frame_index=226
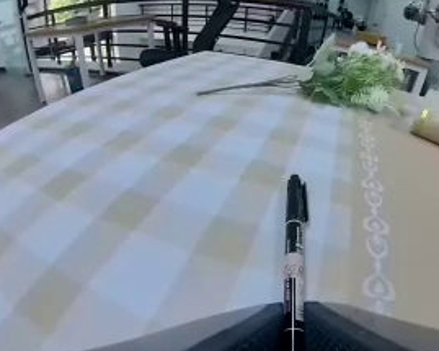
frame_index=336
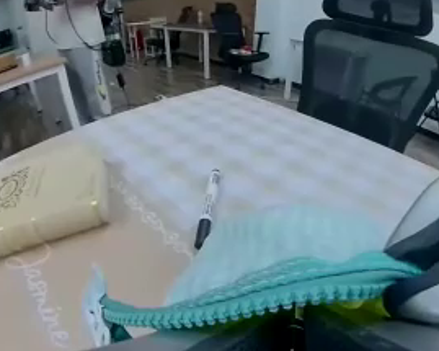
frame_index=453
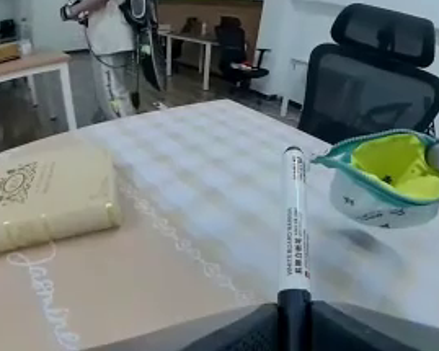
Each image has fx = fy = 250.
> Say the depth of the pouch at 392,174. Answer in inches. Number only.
7.7
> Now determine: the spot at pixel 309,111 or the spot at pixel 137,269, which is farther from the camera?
spot at pixel 309,111
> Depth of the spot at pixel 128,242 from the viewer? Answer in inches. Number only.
12.2
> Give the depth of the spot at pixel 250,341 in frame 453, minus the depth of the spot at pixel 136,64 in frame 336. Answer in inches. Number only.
-185.0
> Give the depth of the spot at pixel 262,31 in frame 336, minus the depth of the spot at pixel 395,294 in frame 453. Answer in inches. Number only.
120.0
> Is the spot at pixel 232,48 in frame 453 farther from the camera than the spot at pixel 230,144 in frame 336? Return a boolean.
true
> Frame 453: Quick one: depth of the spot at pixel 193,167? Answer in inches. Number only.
18.2
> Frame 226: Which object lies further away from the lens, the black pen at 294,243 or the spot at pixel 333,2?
spot at pixel 333,2
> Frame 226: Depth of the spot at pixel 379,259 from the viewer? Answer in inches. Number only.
5.1
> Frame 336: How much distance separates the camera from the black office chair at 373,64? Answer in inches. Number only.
27.5
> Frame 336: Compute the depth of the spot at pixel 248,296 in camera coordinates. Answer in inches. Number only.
3.2
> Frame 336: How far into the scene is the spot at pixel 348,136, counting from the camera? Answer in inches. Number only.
19.8
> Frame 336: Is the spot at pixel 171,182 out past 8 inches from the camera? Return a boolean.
true
